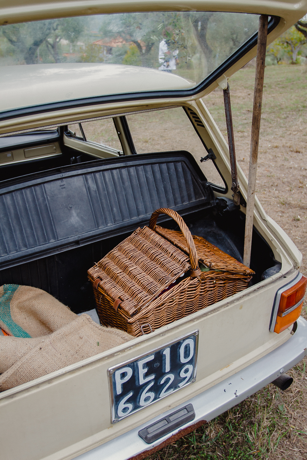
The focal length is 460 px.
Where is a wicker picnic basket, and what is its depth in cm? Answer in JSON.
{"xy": [162, 277], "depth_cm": 134.1}
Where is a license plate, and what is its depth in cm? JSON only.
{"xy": [153, 375], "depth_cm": 119.1}
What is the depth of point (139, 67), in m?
1.48
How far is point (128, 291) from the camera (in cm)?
135.8
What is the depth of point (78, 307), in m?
1.71
